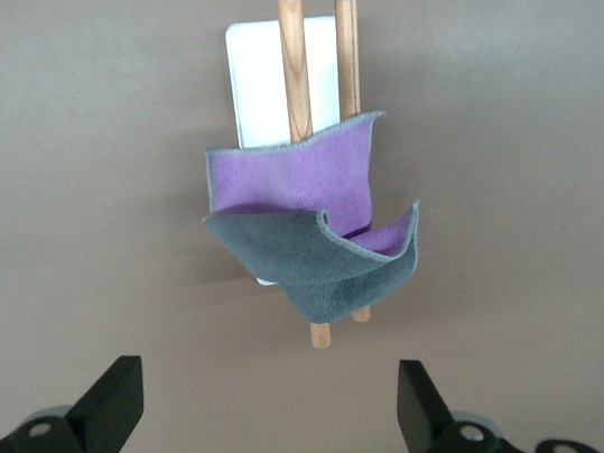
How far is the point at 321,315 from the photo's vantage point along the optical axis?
31.2cm

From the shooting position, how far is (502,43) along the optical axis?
1.344ft

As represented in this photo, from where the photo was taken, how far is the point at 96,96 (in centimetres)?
36.5

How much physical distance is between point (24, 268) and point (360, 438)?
41.6 centimetres

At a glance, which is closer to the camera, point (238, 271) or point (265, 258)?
point (265, 258)

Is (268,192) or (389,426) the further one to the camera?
(389,426)

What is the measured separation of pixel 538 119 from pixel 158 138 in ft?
1.23

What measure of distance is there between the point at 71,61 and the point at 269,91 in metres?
0.17

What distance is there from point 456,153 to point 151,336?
36.0 cm

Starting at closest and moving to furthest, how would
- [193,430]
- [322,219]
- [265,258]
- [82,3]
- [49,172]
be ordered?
[322,219]
[265,258]
[82,3]
[49,172]
[193,430]

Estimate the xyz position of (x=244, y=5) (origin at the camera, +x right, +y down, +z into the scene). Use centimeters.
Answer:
(-4.8, -18.7, 36.3)

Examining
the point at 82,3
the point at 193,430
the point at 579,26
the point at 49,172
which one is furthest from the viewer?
the point at 193,430

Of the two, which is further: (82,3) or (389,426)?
(389,426)

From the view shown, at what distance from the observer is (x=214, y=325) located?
1.476 feet

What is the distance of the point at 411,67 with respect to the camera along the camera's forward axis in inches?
15.84

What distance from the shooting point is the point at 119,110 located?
1.218ft

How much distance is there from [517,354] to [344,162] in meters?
0.39

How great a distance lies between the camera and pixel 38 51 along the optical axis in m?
0.35

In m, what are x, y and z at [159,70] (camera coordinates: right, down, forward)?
(-0.122, -0.134, 0.367)

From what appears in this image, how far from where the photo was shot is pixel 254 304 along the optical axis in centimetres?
45.0

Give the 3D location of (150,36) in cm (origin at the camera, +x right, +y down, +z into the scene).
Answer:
(-12.6, -15.9, 35.8)

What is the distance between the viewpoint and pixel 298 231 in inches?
10.53

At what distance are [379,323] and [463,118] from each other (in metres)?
0.23
